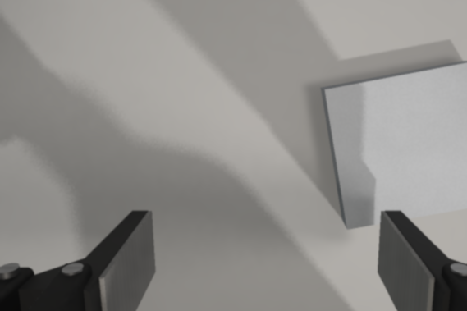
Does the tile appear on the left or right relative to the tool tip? right
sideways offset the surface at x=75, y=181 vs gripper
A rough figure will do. left by 3 inches
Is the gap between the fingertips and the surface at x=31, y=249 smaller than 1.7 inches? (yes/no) no
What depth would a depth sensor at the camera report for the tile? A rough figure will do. 5 inches
